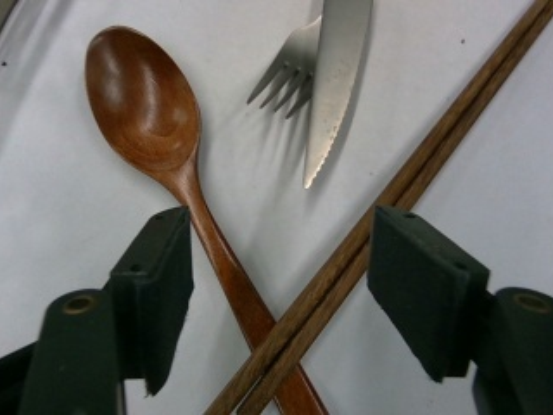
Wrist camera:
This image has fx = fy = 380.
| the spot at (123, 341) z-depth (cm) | 7 |
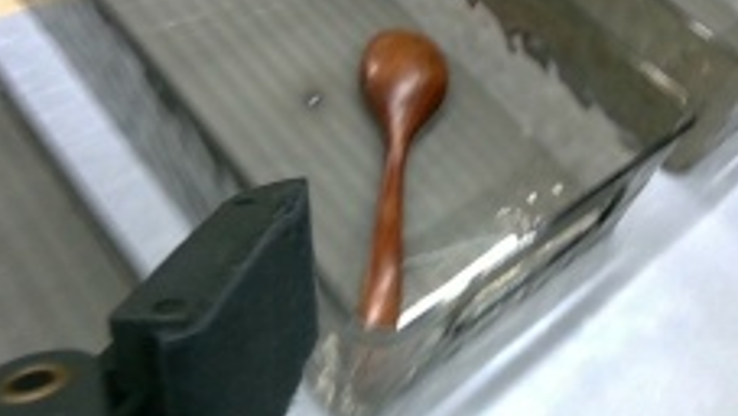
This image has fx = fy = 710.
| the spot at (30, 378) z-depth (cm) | 7 |
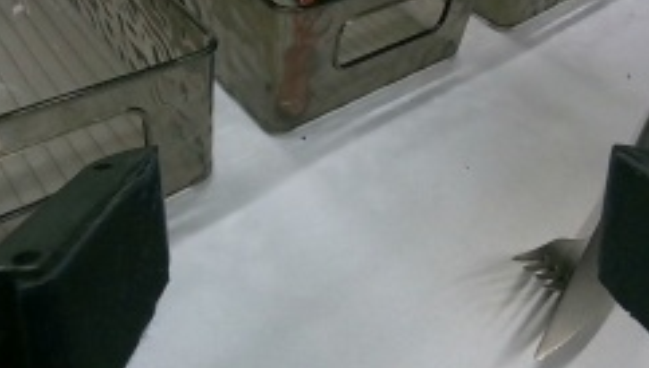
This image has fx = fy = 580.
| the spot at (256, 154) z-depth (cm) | 29 |
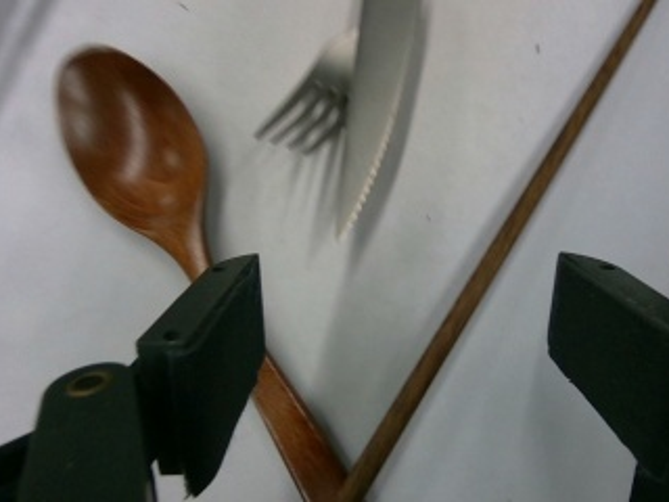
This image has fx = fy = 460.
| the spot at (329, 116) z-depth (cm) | 16 |
